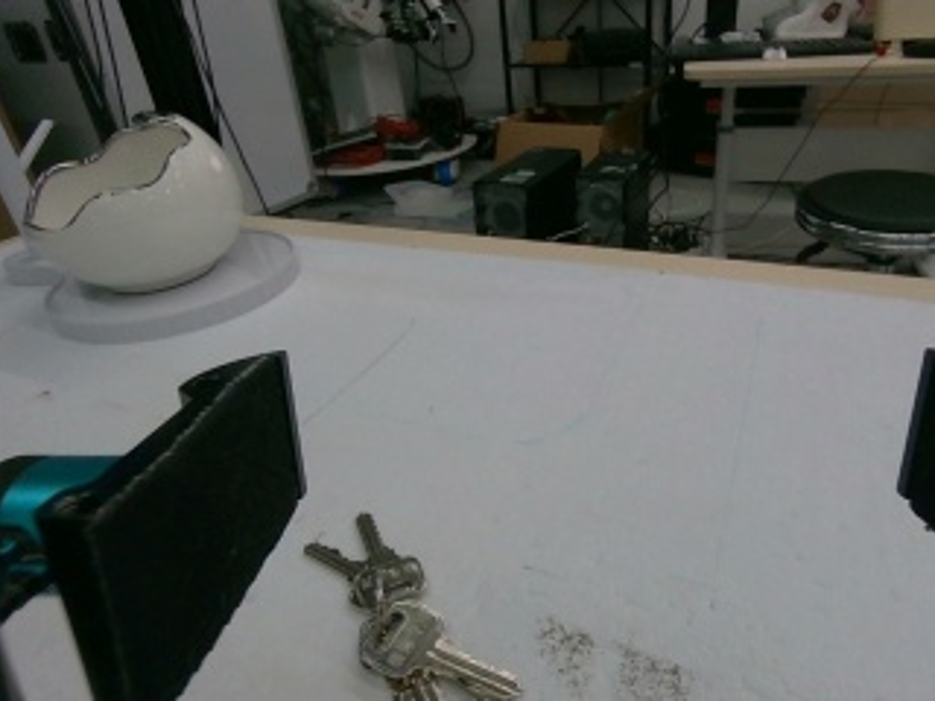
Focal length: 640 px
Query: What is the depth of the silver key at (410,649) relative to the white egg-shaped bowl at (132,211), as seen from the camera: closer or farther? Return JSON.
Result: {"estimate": "closer"}
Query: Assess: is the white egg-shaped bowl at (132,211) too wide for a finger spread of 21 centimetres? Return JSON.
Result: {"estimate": false}
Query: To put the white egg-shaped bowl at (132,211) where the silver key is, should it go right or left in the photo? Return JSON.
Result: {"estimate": "right"}
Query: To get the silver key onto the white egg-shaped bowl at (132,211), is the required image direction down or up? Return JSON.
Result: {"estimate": "up"}
